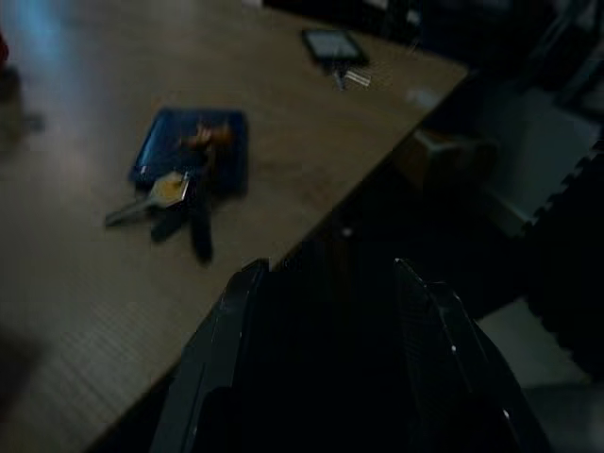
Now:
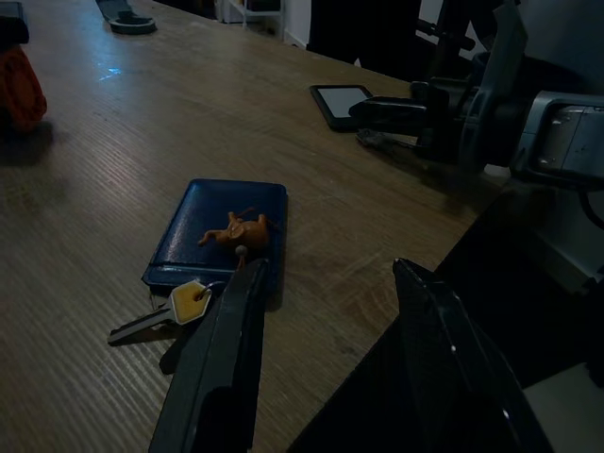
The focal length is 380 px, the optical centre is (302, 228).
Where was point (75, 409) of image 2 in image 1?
[84, 267]
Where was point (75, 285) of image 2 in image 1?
[67, 189]
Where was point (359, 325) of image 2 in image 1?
[311, 205]
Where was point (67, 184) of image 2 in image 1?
[42, 116]
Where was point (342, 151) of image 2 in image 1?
[294, 86]
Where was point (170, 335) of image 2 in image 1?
[156, 218]
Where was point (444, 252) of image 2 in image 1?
[381, 156]
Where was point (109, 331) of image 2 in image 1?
[103, 217]
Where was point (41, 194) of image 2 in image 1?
[19, 124]
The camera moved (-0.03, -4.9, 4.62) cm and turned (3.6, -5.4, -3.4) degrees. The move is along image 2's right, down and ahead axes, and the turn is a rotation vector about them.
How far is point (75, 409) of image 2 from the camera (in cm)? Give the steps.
Match in image 1: (84, 267)
Lens distortion: small
Corrected for the turn = (84, 267) rotated by (-3.6, 5.4, 3.4) degrees = (125, 277)
Disparity in y = 277 - 409 = -132 px
Pixels from centre = 277 - 228 = 49 px
Depth = (focal length * move down - pixels from centre * move ahead) / disparity = (380 * (-4.9) - 49 * 4.62) / (-132) = (-1862 - 226.38) / (-132) = -2088.38 / (-132) = 15.8 cm
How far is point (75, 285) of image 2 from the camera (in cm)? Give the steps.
Match in image 1: (67, 189)
Lens distortion: small
Corrected for the turn = (67, 189) rotated by (-3.6, 5.4, 3.4) degrees = (117, 202)
Disparity in y = 202 - 285 = -83 px
Pixels from centre = 202 - 228 = -26 px
Depth = (focal length * move down - pixels from centre * move ahead) / disparity = (380 * (-4.9) - (-26) * 4.62) / (-83) = (-1862 - (-120.12)) / (-83) = -1741.88 / (-83) = 21.0 cm
